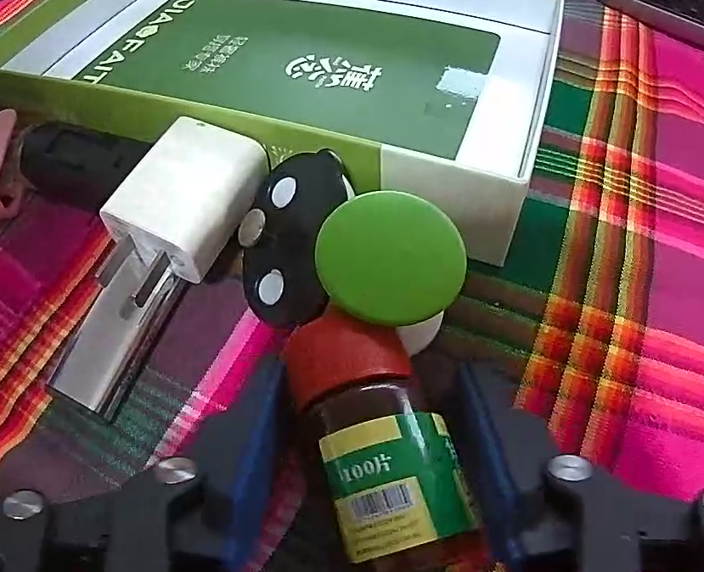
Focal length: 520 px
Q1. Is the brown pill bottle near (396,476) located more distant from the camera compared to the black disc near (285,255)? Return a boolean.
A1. false

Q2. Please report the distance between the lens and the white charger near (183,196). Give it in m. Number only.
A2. 0.129

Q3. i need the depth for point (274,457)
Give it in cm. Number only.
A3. 10.1

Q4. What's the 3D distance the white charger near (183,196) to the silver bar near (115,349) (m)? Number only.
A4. 0.045

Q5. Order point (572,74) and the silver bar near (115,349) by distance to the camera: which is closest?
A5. silver bar near (115,349)

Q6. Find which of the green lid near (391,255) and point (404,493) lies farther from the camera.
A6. green lid near (391,255)

